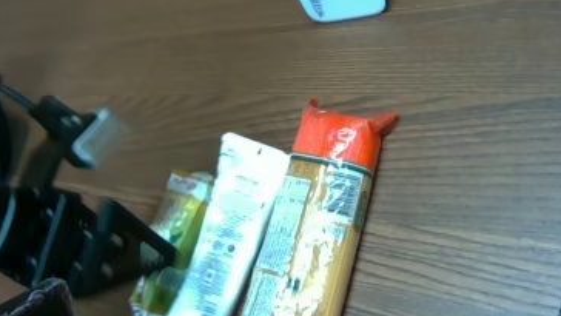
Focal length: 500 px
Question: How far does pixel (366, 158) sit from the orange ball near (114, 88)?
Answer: not in this picture

